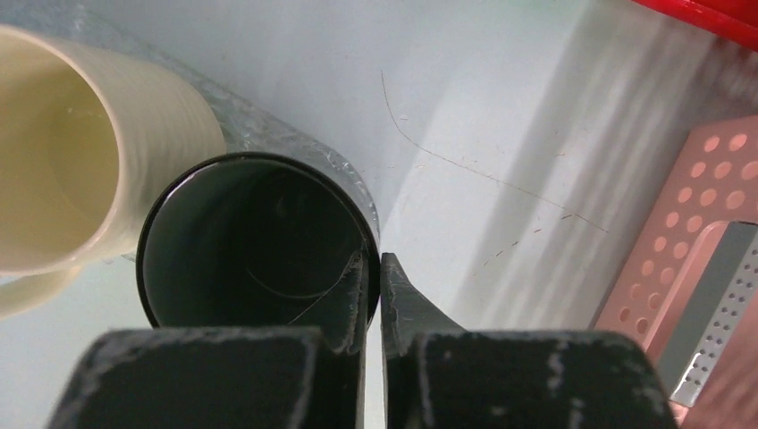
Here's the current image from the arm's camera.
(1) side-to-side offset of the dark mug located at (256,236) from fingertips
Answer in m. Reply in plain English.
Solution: To be in line with the dark mug located at (256,236), the fingertips should slide 0.064 m to the left.
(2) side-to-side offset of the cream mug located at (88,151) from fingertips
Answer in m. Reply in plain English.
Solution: To be in line with the cream mug located at (88,151), the fingertips should slide 0.164 m to the left.
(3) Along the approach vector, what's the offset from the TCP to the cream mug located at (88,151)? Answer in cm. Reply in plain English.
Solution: The forward distance from the fingertips along the gripper's axis to the cream mug located at (88,151) is 8.5 cm.
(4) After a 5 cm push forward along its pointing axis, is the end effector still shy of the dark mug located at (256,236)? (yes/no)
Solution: no
